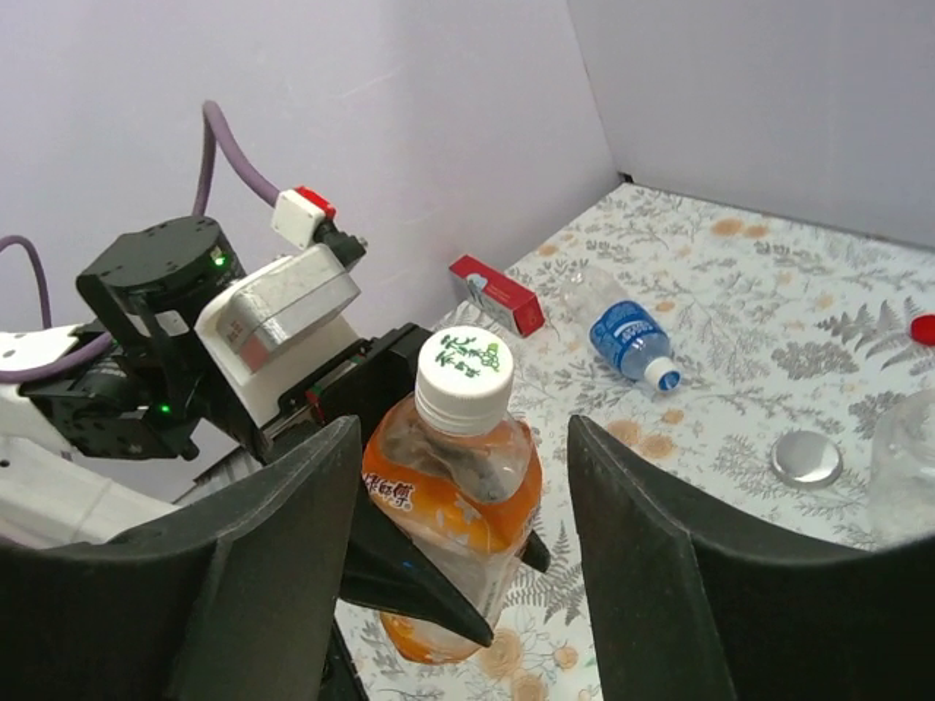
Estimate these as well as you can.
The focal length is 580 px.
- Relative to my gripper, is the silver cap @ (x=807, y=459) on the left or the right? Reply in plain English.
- Right, no doubt.
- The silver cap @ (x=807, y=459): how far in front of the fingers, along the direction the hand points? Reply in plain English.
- 16.1 cm or so.
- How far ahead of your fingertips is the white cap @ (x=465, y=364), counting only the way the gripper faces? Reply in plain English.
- Still 2.8 cm.
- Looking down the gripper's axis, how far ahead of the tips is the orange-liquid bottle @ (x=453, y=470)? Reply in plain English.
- 1.6 cm forward.
